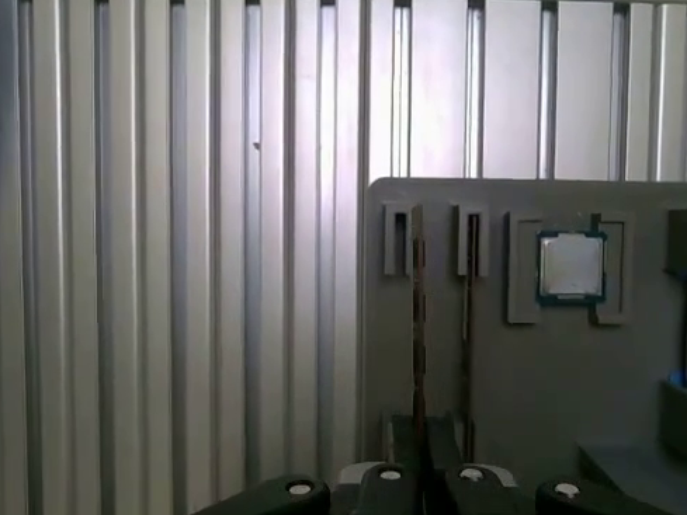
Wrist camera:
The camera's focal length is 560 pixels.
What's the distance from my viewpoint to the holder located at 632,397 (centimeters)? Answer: 28.8 cm, roughly.
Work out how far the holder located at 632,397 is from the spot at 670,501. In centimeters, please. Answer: Around 5.9 cm.
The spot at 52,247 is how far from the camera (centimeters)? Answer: Approximately 30.6 cm.
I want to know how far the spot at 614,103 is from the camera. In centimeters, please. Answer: Its depth is about 29.1 cm.
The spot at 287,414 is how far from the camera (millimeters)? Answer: The camera is 306 mm from the spot at 287,414.
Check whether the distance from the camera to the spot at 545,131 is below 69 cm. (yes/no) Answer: Yes.
